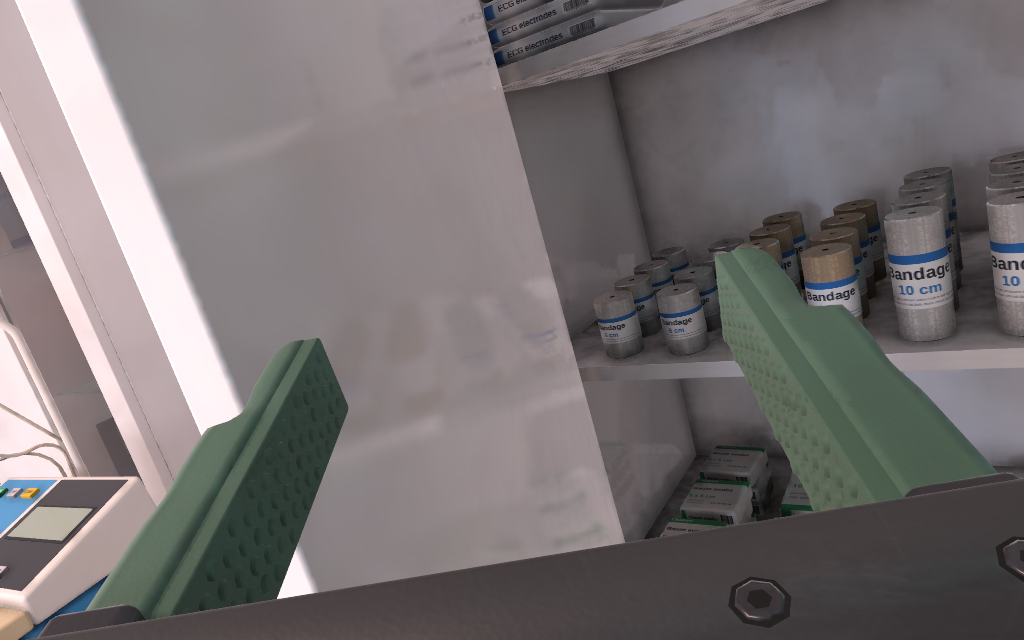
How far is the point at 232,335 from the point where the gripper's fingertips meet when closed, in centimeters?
8.7

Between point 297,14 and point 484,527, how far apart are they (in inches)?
9.58

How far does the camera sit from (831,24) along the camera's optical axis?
0.779m

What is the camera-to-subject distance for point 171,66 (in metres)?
0.190

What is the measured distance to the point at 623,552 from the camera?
6.3 cm

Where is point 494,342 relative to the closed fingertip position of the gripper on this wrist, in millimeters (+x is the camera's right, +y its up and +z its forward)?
(-13, -10, 272)

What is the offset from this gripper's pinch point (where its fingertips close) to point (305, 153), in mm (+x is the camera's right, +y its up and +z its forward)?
(-76, 64, 98)

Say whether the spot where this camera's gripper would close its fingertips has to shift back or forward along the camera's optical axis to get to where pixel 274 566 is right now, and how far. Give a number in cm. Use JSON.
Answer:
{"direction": "back", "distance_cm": 3.7}

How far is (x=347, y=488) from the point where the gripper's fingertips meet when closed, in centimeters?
10.9

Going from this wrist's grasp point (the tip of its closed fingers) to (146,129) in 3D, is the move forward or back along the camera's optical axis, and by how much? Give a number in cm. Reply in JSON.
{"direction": "forward", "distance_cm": 2.3}

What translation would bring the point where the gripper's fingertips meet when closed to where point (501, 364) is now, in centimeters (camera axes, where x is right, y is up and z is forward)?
(-0.8, -2.4, 27.7)

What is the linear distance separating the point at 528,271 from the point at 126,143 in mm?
399

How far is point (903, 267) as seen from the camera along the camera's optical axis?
536 mm

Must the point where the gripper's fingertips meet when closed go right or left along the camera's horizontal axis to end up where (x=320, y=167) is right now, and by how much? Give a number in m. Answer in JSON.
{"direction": "left", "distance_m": 0.073}

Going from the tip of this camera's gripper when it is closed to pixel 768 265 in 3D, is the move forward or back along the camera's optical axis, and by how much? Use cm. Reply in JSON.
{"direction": "back", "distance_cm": 2.1}

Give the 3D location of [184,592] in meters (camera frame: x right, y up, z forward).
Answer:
(-0.043, -0.036, 0.092)

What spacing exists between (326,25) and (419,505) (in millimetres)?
202

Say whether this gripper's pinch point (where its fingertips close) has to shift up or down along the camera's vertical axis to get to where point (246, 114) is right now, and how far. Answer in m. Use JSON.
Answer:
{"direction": "up", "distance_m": 0.068}

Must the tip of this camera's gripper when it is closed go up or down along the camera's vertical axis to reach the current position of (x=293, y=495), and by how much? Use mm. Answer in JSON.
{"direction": "down", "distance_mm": 28}

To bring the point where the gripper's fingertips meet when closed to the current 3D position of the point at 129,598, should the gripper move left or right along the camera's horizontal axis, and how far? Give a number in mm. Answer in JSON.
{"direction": "left", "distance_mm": 52}
